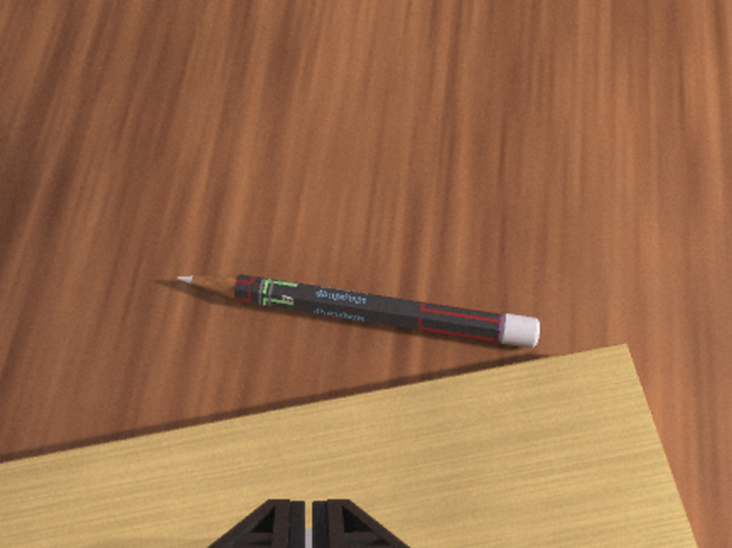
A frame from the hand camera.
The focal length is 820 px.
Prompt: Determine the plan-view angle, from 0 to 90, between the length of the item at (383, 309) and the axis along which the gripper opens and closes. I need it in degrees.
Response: 11 degrees

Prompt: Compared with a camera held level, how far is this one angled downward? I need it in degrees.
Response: 66 degrees

